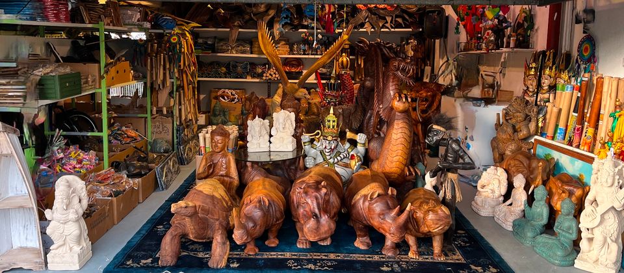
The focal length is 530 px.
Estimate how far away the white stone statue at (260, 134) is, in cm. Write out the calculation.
Edge pixels: (257, 116), (256, 152)
Real size ~ 36.1 cm
Size in pixels = sqrt((257 - 256)**2 + (152 - 116)**2) = 36 px
Depth = focal length * real size / size in pixels = 530 * 36.1 / 36 = 531.5 cm
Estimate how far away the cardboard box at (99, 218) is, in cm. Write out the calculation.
Edge pixels: (97, 198), (101, 237)
Real size ~ 31.6 cm
Size in pixels = sqrt((101 - 97)**2 + (237 - 198)**2) = 39 px
Depth = focal length * real size / size in pixels = 530 * 31.6 / 39 = 429.4 cm
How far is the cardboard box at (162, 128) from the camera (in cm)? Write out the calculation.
Edge pixels: (160, 115), (160, 138)
Real size ~ 30.7 cm
Size in pixels = 138 - 115 = 23 px
Depth = focal length * real size / size in pixels = 530 * 30.7 / 23 = 707.4 cm
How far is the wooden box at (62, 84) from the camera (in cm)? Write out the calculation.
Edge pixels: (37, 88), (81, 84)
Real size ~ 35.7 cm
Size in pixels = sqrt((81 - 37)**2 + (88 - 84)**2) = 44 px
Depth = focal length * real size / size in pixels = 530 * 35.7 / 44 = 430.0 cm
